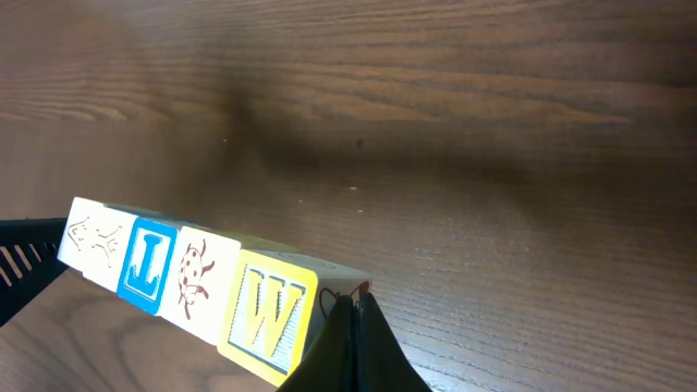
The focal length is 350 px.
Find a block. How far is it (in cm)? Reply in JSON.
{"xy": [207, 252], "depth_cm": 11.0}
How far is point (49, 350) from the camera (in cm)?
36.3
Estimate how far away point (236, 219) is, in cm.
29.4
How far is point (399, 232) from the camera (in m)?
0.234
